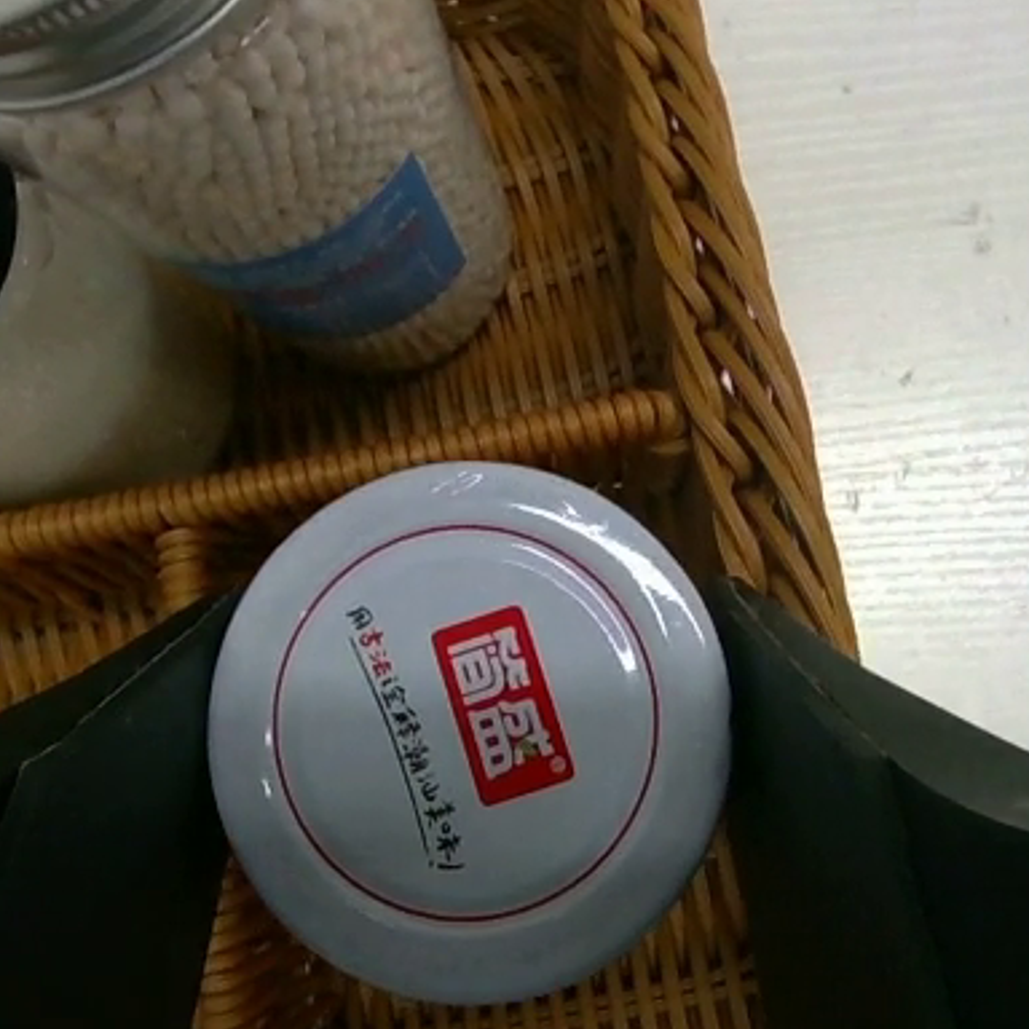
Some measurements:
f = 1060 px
The width across the round white-lidded jar at x=467, y=716 works out to 5.7 centimeters.
